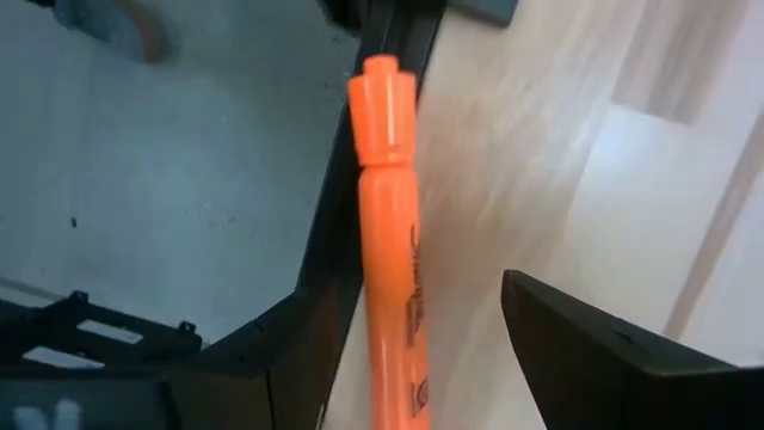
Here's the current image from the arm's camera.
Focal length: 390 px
### Is the orange marker at [388, 215] within a radius of 0.009 m around the gripper fingertips? Yes or no?
No.

